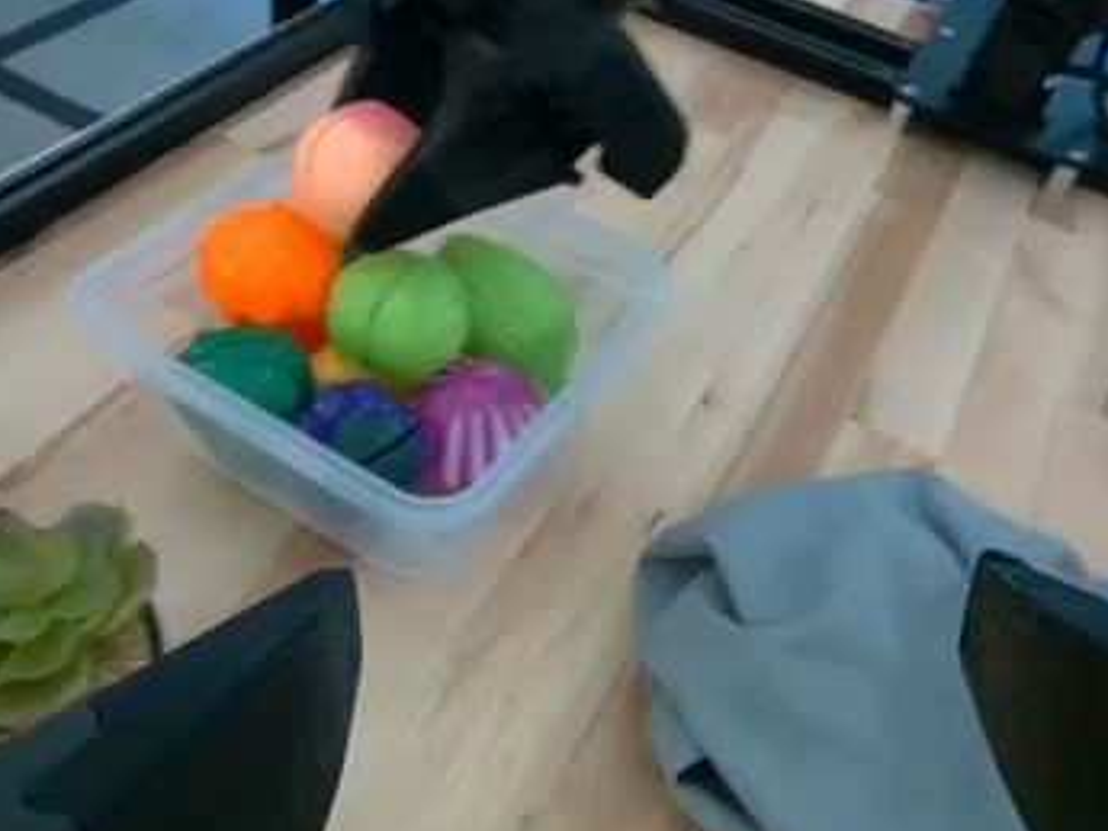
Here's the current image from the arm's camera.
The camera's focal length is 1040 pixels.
Would nudging the camera leftward bring the grey cloth located at (823, 758) closer to the middle of the view?

no

Which side of the ribbed orange toy fruit located at (268, 255) do I nudge, left or right, so it ends up closer to the middle of the image?

left

